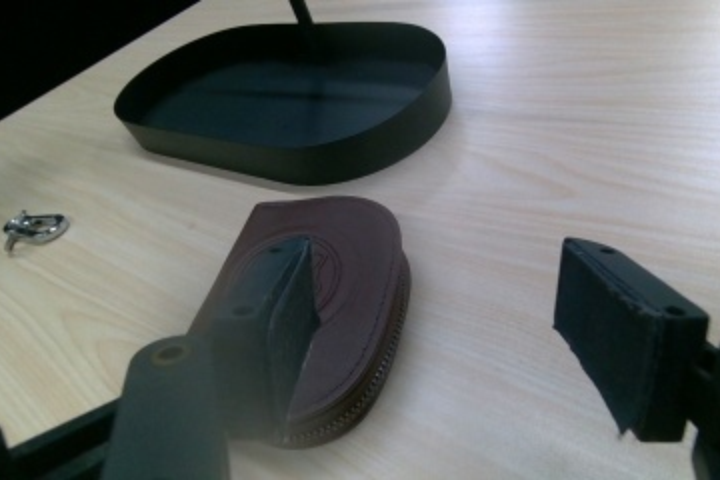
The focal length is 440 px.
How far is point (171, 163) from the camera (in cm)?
32.8
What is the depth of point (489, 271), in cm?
19.3
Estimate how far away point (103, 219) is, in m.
0.298
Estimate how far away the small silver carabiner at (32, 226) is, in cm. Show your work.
Physical size ≈ 4.5 cm
Edges: (5, 233), (67, 218)
Size in the image = sqrt((67 - 5)^2 + (233 - 218)^2) = 64 px
Distance = focal length * physical size / size in the image = 440 * 4.5 / 64 = 30.9 cm
